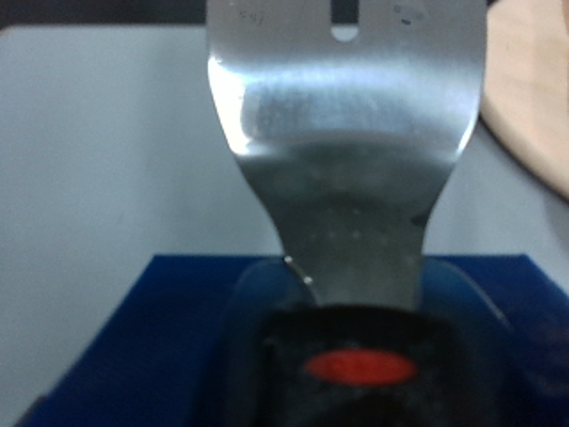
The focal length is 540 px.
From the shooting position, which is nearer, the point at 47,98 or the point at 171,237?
the point at 171,237

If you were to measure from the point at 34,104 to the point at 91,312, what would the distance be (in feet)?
0.289

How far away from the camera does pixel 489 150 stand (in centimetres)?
20.7

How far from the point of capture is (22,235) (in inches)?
6.95

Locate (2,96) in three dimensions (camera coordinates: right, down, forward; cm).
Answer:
(-10.9, -4.3, 20.5)

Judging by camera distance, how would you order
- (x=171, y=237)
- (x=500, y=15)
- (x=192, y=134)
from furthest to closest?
(x=500, y=15) → (x=192, y=134) → (x=171, y=237)

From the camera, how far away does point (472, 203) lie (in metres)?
0.194

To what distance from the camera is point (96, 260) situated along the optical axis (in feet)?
0.566

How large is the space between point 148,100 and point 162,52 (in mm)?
26

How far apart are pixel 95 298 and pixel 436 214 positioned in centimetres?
11.6

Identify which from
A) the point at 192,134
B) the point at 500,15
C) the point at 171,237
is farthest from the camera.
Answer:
the point at 500,15

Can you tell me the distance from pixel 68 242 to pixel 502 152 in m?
0.158

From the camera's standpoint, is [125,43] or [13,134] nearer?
[13,134]

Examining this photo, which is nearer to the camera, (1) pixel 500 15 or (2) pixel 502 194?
(2) pixel 502 194

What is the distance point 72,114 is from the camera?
202mm

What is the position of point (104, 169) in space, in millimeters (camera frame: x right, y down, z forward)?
(-66, -15, 191)

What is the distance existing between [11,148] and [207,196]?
0.236 feet

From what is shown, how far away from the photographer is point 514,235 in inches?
7.42

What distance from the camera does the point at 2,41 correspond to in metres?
0.219

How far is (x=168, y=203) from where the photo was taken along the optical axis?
0.185m

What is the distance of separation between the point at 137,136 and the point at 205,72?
0.130 feet

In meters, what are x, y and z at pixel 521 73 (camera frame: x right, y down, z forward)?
(0.087, -0.053, 0.209)

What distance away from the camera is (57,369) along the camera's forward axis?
0.156m
